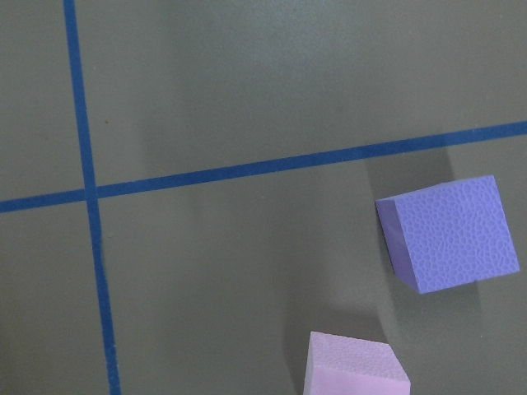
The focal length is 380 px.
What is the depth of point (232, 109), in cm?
30.2
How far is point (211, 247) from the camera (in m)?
0.304
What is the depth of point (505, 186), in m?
0.283
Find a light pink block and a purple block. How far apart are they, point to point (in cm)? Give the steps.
Light pink block: at (353, 366), depth ≈ 24.2 cm
Purple block: at (449, 234), depth ≈ 22.9 cm
Offset across the image ≈ 10.2 cm
Depth offset = 24.2 − 22.9 = 1.3 cm
Total distance = √(offset across the image² + depth offset²) = √(10.2² + 1.3²) = 10.3 cm
